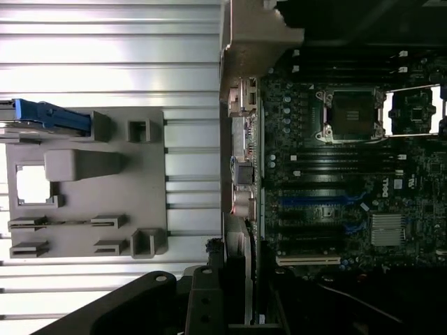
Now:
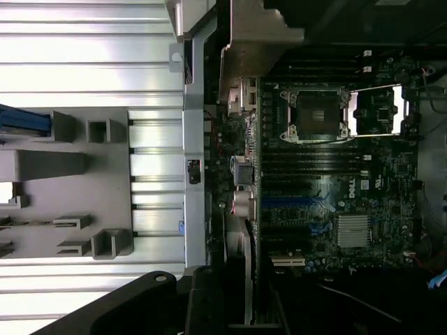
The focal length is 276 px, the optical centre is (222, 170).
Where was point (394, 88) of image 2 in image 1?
[433, 88]
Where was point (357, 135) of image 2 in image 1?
[392, 134]
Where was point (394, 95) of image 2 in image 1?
[433, 95]
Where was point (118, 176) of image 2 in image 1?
[153, 176]
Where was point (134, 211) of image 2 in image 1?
[169, 211]
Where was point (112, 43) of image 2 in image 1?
[150, 44]
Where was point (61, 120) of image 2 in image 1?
[99, 120]
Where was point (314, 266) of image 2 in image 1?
[348, 265]
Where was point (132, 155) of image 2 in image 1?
[167, 155]
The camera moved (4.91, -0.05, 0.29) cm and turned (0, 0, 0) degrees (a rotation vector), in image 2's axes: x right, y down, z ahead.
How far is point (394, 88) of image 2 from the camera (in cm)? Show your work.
Same point in image 1: (433, 88)
Lens distortion: small
With the camera's turn undone = (433, 88) rotated by (0, 0, 0) degrees = (433, 88)
Parallax in x = 433 - 394 = 39 px
Pixels from centre = 433 - 222 = 211 px
Depth = (focal length · move right - pixels from centre · move ahead) / parallax = (276 · 4.91 - 211 · 0.29) / 39 = (1355.16 - 61.19) / 39 = 1293.97 / 39 = 33.2 cm
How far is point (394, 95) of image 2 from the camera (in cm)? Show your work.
Same point in image 1: (433, 95)
Lens distortion: small
With the camera's turn undone = (433, 95) rotated by (0, 0, 0) degrees = (433, 95)
Parallax in x = 433 - 394 = 39 px
Pixels from centre = 433 - 222 = 211 px
Depth = (focal length · move right - pixels from centre · move ahead) / parallax = (276 · 4.91 - 211 · 0.29) / 39 = (1355.16 - 61.19) / 39 = 1293.97 / 39 = 33.2 cm
